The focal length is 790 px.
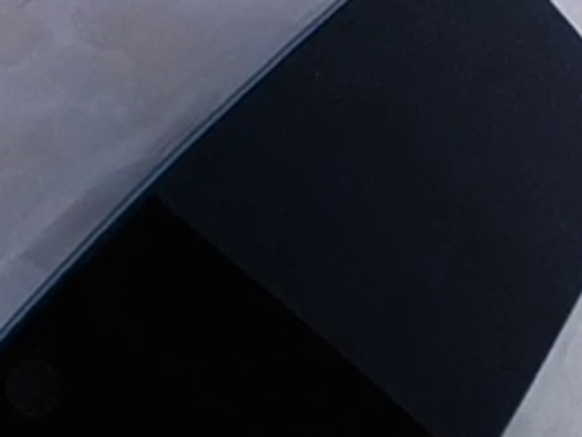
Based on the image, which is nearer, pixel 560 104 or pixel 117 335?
pixel 117 335

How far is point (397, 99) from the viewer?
136 mm

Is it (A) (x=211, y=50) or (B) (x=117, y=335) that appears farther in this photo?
(A) (x=211, y=50)

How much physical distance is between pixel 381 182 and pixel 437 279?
0.018 m

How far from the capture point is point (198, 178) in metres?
0.116

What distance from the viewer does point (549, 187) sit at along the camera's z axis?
147mm

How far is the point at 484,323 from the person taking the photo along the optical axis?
13.1 centimetres

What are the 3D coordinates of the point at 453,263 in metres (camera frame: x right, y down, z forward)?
(0.027, 0.007, 0.132)

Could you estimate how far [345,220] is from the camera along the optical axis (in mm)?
125

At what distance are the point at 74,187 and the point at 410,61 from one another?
0.206 ft

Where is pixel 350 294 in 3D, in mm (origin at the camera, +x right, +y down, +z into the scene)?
(9, 12, 122)

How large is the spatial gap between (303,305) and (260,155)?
2.4cm

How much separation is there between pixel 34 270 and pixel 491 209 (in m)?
0.078

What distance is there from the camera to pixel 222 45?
0.447 feet

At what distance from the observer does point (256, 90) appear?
12.5 cm

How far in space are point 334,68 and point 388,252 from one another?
0.032 meters

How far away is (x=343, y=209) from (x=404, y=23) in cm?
4.0

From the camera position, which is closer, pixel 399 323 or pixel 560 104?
pixel 399 323

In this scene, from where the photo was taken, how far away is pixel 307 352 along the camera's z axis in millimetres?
116

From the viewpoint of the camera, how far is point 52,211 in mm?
116

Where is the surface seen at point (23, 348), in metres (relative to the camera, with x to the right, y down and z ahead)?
(-0.035, 0.016, 0.099)
